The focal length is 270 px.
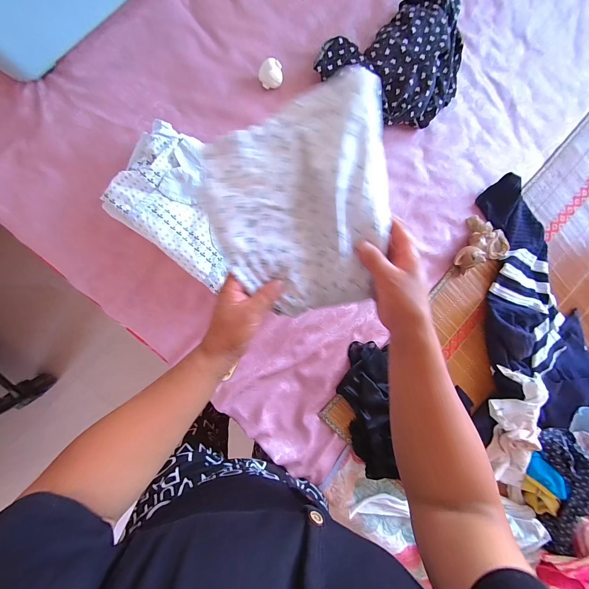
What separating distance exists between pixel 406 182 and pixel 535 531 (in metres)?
0.826

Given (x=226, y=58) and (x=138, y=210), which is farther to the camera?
(x=226, y=58)

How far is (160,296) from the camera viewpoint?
524 millimetres

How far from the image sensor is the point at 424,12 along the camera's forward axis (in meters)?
0.510

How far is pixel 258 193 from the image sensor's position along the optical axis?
0.283 m

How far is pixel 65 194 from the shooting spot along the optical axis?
1.565ft

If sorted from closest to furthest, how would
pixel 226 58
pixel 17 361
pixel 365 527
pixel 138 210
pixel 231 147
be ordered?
pixel 231 147 < pixel 138 210 < pixel 226 58 < pixel 365 527 < pixel 17 361

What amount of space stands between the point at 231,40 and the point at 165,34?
116 millimetres

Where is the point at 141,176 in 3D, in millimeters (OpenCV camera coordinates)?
(-249, -192, 439)

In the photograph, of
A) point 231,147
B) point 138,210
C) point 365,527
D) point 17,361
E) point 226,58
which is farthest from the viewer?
point 17,361

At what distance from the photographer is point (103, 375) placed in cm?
112.9

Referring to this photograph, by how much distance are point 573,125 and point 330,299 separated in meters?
0.804

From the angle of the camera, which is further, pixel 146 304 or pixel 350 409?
pixel 350 409

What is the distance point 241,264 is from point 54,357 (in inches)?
44.79

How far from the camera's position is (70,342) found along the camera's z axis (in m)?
1.044

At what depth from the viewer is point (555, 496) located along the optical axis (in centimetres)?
60.6

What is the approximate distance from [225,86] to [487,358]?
0.807 meters

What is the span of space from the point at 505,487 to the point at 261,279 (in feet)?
2.752

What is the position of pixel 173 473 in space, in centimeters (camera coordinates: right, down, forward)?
(-21.9, 32.5, 49.2)

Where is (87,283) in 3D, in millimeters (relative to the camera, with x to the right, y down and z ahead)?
(-374, -20, 489)

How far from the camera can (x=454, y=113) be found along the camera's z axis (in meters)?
0.599

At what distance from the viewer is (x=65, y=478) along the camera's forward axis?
0.749ft

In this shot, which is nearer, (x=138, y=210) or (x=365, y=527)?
(x=138, y=210)
